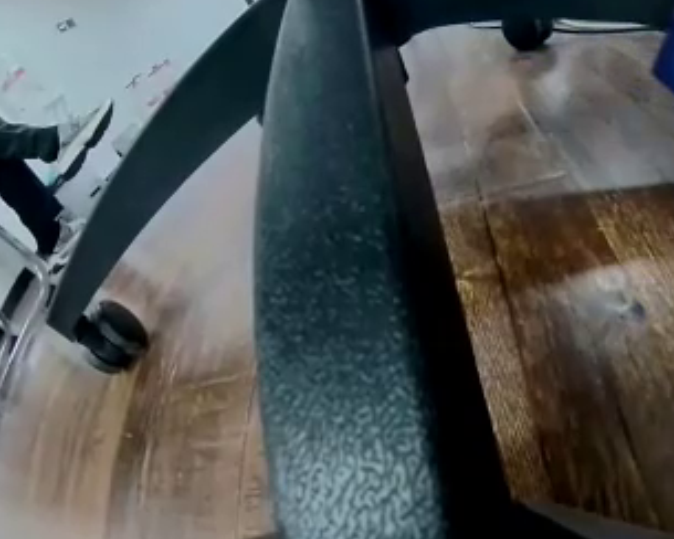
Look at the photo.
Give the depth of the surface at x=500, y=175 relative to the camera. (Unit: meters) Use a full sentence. The surface at x=500, y=175 sits 0.22 m from the camera.
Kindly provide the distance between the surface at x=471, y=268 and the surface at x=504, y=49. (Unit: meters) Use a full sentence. In the real scene, the surface at x=471, y=268 and the surface at x=504, y=49 are separated by 0.41 m, point to point.
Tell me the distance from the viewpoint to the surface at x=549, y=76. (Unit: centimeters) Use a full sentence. The surface at x=549, y=76 is at a depth of 30 cm.
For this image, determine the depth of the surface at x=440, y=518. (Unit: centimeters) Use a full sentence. In camera coordinates, the surface at x=440, y=518 has a depth of 6 cm.
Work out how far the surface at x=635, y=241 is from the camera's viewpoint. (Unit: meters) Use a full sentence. The depth of the surface at x=635, y=241 is 0.13 m.
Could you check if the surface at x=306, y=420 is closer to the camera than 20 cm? Yes.
